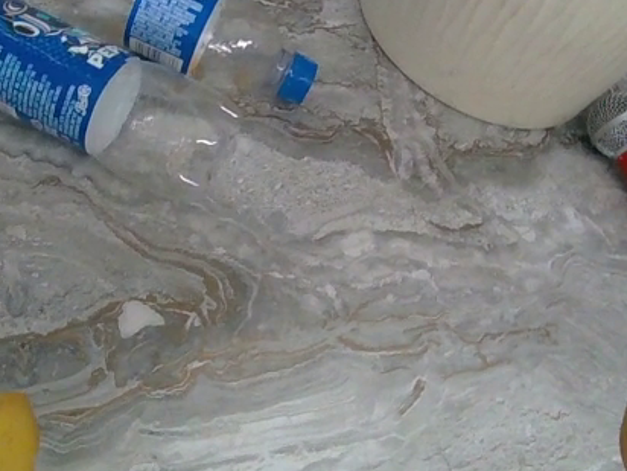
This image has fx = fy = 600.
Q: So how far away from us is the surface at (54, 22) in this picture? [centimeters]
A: 29.9 cm
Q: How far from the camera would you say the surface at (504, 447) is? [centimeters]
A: 32.4 cm
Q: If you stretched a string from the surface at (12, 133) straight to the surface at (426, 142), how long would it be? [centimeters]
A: 26.1 cm
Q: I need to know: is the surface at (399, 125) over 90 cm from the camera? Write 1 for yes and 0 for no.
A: 0
